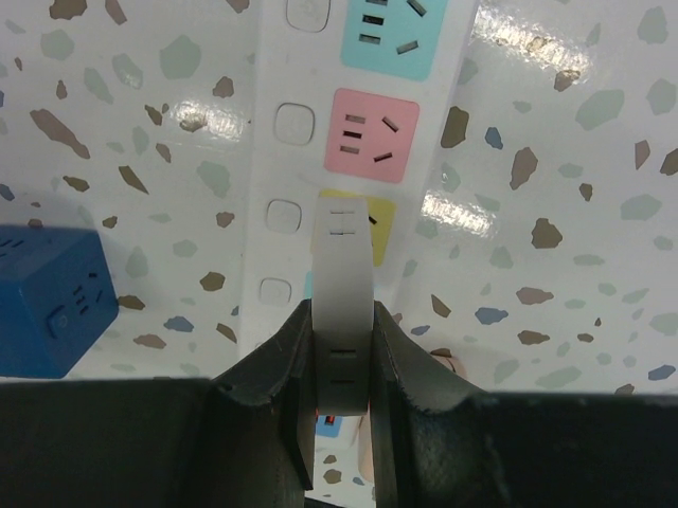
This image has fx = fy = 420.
**Question:** I'd like to know which is nearer the camera: the spot at pixel (190, 223) or the spot at pixel (407, 128).
**Answer:** the spot at pixel (407, 128)

**Question:** I'd like to know which is nearer the camera: the spot at pixel (542, 276) or the spot at pixel (480, 108).
**Answer:** the spot at pixel (480, 108)

**Question:** I'd like to know which is nearer the camera: the spot at pixel (336, 146) or the spot at pixel (61, 286).
**Answer:** the spot at pixel (336, 146)

